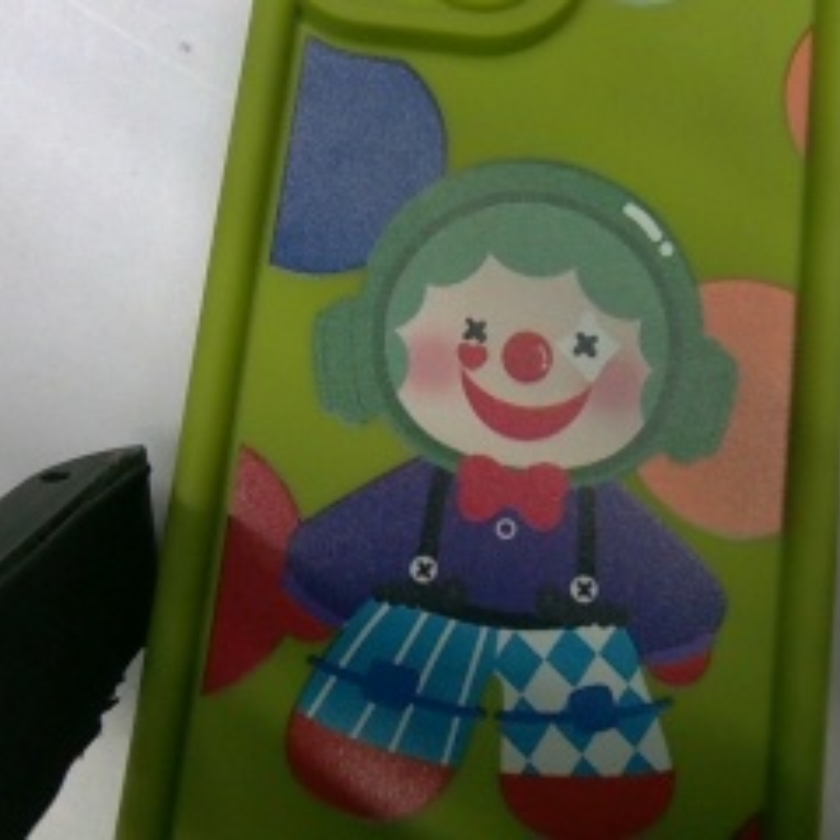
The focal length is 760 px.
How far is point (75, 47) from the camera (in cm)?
10.7
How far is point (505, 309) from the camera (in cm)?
9.0
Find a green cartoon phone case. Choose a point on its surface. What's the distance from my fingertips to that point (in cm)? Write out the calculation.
Where the fingertips would meet: pixel (497, 464), depth ≈ 11.2 cm
Green cartoon phone case: pixel (491, 638), depth ≈ 8.5 cm
Forward = object depth - fingertip depth = 8.5 - 11.2 = -2.7 cm
Right of the fingertips ≈ -0.3 cm
Down from the fingertips ≈ 1.8 cm
Distance = √(forward² + right² + down²) = √((-2.7)² + (-0.3)² + 1.8²) = 3.3 cm
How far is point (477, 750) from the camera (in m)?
0.08
